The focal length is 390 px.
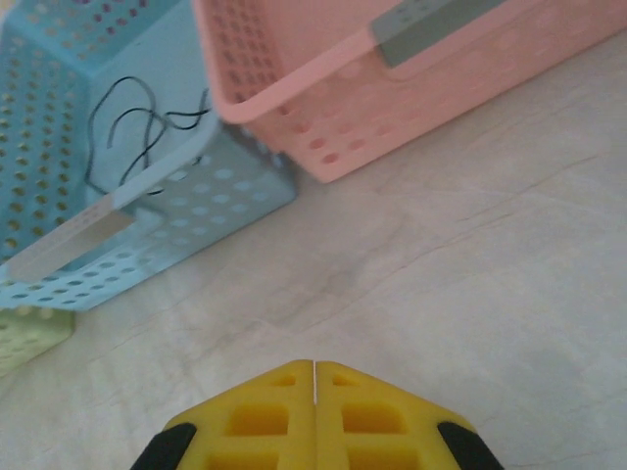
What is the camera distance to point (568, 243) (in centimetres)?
15.5

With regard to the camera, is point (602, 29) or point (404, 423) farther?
point (602, 29)

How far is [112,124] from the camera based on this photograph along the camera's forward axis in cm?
35.3

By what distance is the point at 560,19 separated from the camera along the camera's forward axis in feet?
0.49

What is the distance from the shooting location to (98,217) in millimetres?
172

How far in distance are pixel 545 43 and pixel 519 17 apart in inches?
1.17

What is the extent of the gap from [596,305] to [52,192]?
1.189 feet

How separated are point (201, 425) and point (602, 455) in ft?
0.47

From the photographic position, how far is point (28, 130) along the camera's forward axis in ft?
1.04

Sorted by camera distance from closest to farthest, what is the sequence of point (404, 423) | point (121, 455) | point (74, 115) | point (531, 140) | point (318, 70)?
point (404, 423), point (318, 70), point (531, 140), point (121, 455), point (74, 115)

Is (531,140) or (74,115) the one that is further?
(74,115)

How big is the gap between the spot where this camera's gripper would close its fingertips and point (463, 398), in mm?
93

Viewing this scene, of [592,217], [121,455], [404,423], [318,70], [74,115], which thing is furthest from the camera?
[74,115]

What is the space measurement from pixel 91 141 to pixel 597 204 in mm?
387

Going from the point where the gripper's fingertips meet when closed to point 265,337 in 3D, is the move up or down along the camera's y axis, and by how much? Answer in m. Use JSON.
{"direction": "down", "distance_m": 0.020}

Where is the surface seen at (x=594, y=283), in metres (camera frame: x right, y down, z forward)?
(0.110, 0.018, 0.147)

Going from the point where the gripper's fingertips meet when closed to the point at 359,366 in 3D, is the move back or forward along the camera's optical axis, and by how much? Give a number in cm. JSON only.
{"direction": "forward", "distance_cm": 8.7}

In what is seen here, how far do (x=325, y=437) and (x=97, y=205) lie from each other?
0.16m

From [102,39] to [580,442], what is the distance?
0.47 metres

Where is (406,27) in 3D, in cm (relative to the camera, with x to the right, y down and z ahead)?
(3.1, -6.7, 12.3)

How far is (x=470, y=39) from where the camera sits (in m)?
0.14

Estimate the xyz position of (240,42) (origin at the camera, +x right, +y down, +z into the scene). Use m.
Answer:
(-0.037, -0.105, 0.207)

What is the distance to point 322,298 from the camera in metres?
0.20

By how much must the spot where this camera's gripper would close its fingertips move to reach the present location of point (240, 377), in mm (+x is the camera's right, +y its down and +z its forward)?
(-39, 42, 116)

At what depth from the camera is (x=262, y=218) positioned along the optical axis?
237mm

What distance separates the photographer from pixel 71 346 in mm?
287
